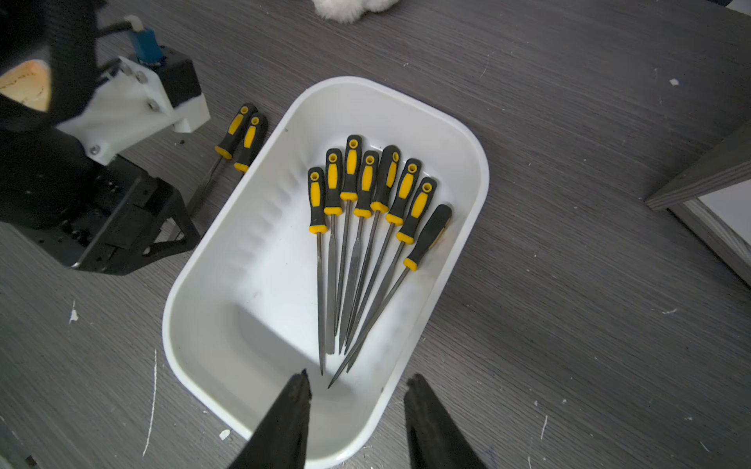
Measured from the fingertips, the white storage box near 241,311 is 0.180 metres away.
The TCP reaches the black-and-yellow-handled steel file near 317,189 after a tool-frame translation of 0.043 metres left, 0.017 metres up and 0.169 metres forward.
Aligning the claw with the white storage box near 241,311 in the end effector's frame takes 0.110 metres left and 0.075 metres down.
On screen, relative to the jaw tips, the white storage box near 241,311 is higher.
